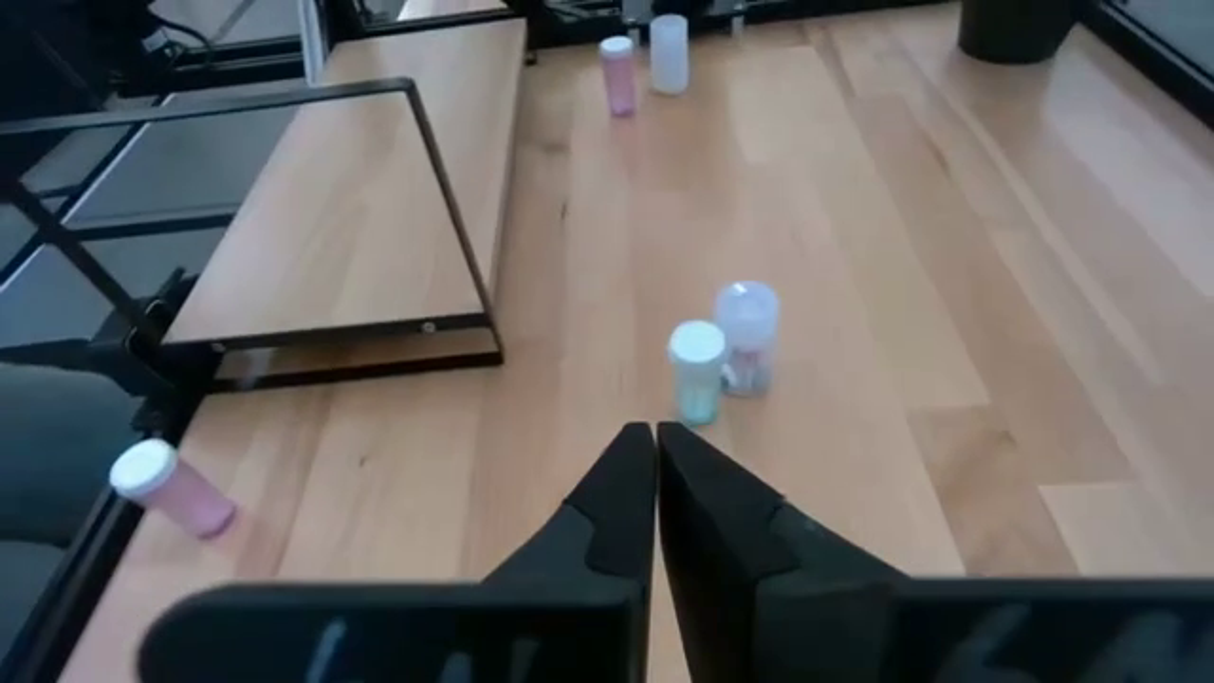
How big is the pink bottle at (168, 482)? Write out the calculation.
Real size ≈ 6.4 cm
Edge pixels: (119, 456), (231, 516)
Size in the image = √((231 - 119)² + (516 - 456)²) = 127 px
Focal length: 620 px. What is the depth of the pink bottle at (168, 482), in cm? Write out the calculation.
Distance = focal length × real size / size in the image = 620 × 6.4 / 127 = 31.2 cm
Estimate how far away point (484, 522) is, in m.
0.316
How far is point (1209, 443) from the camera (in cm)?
29.9
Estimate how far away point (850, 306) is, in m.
0.382
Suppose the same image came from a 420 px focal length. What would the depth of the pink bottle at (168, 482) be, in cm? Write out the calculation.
Distance = focal length × real size / size in the image = 420 × 6.4 / 127 = 21.2 cm
